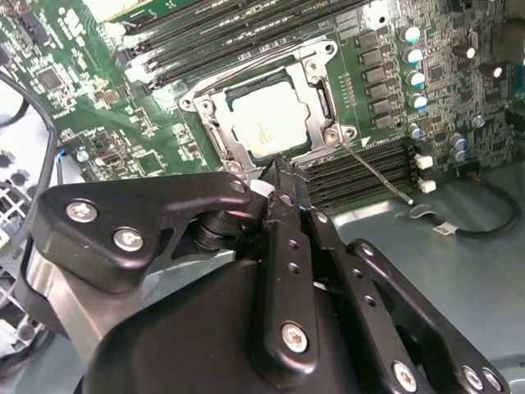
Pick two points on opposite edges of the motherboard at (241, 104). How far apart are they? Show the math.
Physical size ≈ 30.6 cm
Edge pixels: (43, 104), (515, 104)
Size in the image = 515 - 43 = 472 px
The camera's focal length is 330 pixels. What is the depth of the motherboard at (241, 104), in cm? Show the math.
Distance = focal length * physical size / size in the image = 330 * 30.6 / 472 = 21.4 cm
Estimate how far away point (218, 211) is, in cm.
10.8
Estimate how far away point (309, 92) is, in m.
0.20
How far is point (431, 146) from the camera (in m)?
0.22
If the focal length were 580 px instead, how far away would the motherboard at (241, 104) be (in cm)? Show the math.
Distance = focal length * physical size / size in the image = 580 * 30.6 / 472 = 37.6 cm
